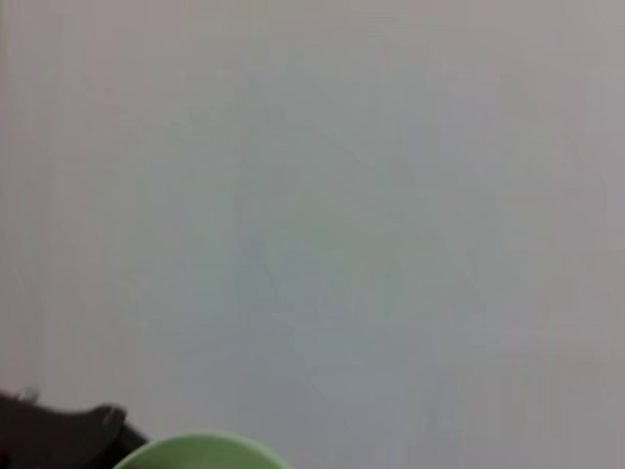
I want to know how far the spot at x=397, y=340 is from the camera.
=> Around 55.4 cm
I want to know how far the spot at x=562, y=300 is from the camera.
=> Around 48.1 cm
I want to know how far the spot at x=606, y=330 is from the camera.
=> Around 46.5 cm
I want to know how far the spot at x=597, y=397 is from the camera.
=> Around 46.6 cm
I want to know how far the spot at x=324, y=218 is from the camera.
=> Around 61.4 cm
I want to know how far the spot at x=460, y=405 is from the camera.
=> Around 51.7 cm
